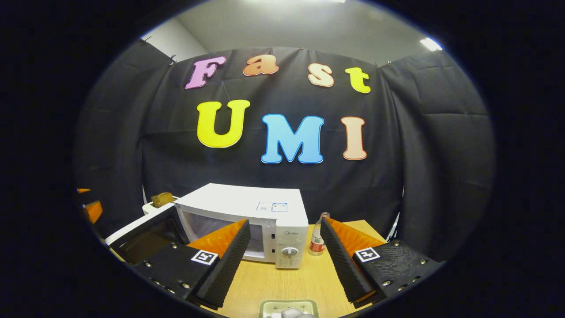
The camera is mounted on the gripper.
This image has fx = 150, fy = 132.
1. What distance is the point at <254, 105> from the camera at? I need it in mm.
Maybe 742 mm.
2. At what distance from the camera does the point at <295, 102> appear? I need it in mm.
Roughly 757 mm.
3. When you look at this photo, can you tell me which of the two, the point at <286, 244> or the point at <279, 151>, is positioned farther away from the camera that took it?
Looks like the point at <279, 151>.
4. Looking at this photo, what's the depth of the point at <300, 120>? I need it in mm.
I'd estimate 763 mm.
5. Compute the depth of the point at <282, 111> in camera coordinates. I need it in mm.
Maybe 755 mm.
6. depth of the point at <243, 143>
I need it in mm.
Roughly 747 mm.
